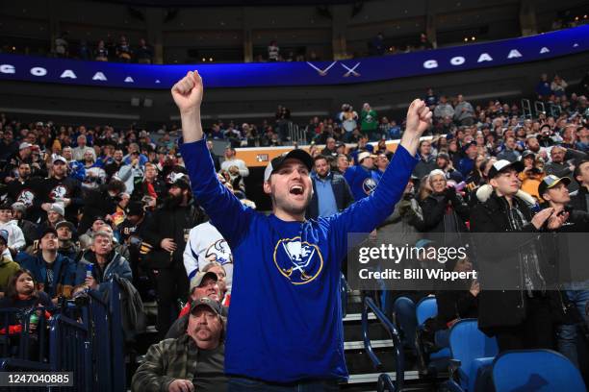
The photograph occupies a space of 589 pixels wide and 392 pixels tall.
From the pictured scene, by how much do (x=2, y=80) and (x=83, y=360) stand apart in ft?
61.2

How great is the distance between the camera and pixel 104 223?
6.45 meters

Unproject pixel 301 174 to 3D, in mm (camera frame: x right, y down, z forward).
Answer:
(27, -82, 2211)

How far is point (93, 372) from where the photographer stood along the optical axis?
13.3 feet

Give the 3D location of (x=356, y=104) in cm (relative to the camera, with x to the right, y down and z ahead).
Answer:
(248, -368, 2333)

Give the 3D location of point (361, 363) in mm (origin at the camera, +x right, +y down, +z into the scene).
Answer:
(566, 1421, 4934)

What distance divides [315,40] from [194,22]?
5134mm

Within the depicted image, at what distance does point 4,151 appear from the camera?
11.3 metres

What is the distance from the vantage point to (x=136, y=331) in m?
4.84

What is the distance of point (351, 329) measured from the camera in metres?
5.52

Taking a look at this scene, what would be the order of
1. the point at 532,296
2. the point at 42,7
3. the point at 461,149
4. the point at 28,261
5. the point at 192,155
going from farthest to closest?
the point at 42,7 > the point at 461,149 > the point at 28,261 > the point at 532,296 > the point at 192,155

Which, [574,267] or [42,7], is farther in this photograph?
[42,7]

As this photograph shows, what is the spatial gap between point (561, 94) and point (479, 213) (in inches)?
638

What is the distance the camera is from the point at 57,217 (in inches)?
271

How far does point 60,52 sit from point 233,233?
21.0 metres

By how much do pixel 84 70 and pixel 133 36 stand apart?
388 cm

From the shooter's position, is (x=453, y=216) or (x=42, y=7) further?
(x=42, y=7)

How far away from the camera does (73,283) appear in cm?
550

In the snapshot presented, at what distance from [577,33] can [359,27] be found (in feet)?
27.9

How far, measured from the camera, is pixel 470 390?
364cm

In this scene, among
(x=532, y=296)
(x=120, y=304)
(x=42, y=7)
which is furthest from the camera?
(x=42, y=7)

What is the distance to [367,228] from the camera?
2.25 metres

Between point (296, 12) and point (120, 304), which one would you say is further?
point (296, 12)
